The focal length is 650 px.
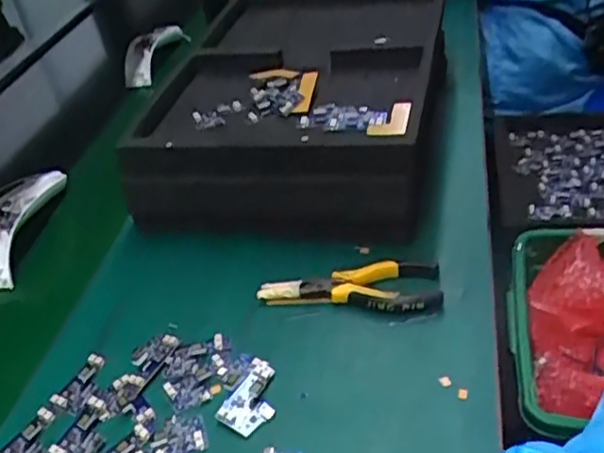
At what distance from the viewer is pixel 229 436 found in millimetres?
492

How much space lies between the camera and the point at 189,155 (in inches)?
24.15

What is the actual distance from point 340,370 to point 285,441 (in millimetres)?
75

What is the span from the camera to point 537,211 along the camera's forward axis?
3.100 ft

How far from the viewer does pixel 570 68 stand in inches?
48.56

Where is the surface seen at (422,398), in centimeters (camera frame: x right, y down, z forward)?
(9.2, 13.2, 49.7)

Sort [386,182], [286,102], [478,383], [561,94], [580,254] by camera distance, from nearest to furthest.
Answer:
[478,383] < [386,182] < [286,102] < [580,254] < [561,94]

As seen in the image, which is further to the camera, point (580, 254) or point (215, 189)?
point (580, 254)

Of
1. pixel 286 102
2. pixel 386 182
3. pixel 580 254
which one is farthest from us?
pixel 580 254

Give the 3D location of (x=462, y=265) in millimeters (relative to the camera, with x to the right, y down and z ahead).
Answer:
(146, 36, 592)

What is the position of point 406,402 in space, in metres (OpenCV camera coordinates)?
(0.079, 0.134, 0.496)

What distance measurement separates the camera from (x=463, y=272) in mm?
587

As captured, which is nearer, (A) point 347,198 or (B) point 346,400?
(B) point 346,400

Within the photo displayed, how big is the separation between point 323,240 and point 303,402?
18.6 cm

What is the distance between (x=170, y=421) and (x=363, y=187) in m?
0.26

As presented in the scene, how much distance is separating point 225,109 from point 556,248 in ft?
1.57

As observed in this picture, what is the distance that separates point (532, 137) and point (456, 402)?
682mm

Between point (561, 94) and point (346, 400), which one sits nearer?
point (346, 400)

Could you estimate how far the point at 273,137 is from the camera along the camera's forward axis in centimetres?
65.6

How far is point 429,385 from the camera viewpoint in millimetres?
505

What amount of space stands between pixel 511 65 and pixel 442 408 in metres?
0.86

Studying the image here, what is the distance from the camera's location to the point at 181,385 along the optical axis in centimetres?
53.7

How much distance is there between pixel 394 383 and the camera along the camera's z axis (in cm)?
50.6
